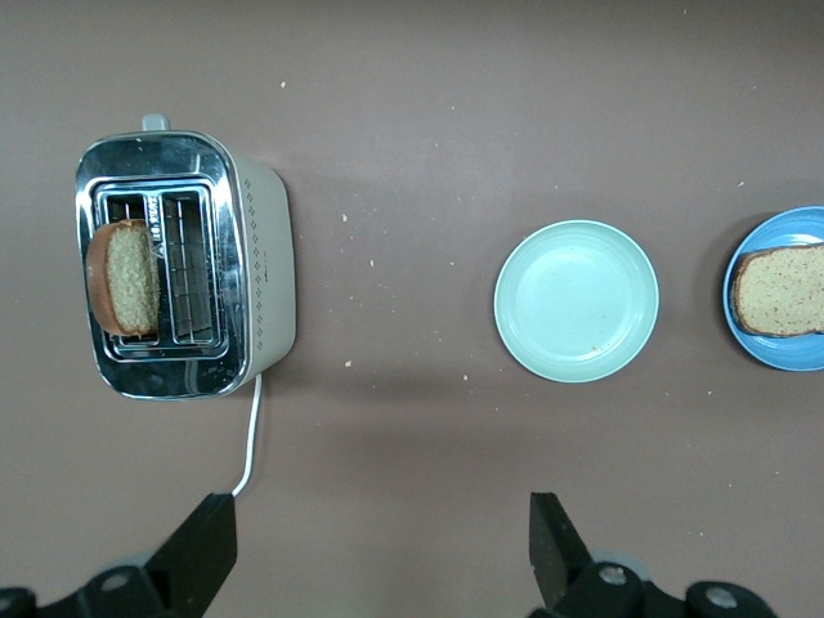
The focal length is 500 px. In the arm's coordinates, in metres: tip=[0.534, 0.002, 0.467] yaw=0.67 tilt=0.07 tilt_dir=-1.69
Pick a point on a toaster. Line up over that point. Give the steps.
Toaster: pixel (213, 206)
Where the gripper would land: (427, 311)
Error right in the picture: about -0.186 m
Error up in the picture: about 0.122 m
Picture right, in the arm's axes = (cos(yaw), sin(yaw)) = (cos(0.67), sin(0.67)) = (0.784, 0.621)
Picture up, in the arm's axes = (-sin(yaw), cos(yaw)) = (-0.621, 0.784)
Move = error right * picture right + error up * picture up = -0.186 * (0.784, 0.621) + 0.122 * (-0.621, 0.784) = (-0.222, -0.020) m
Target = tip + move = (0.534, 0.002) + (-0.222, -0.020) = (0.312, -0.018) m
Distance to move = sqrt((-0.222)^2 + (-0.020)^2) = 0.223 m
Already lined up (within 0.02 m)? 0.223 >= 0.02, so no
